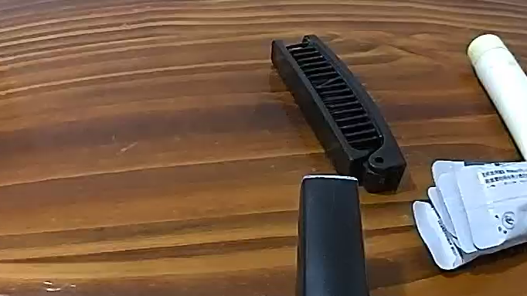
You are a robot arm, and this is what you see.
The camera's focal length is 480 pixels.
Question: Is the measured width of the black comb located at <339, 113> above 2 cm? True or false?
Answer: true

Question: From the camera's point of view, does the black comb located at <339, 113> need to move closer or farther to get to the black stick-shaped case located at <331, 287>?
Answer: closer

Question: Camera-relative depth: does the white-and-blue packet located at <521, 206> move closer or farther to get to the black stick-shaped case located at <331, 287>?
Answer: closer

Question: Direction in the image for moving the black comb located at <339, 113> to the white-and-blue packet located at <521, 206>? Answer up or down.
Answer: down

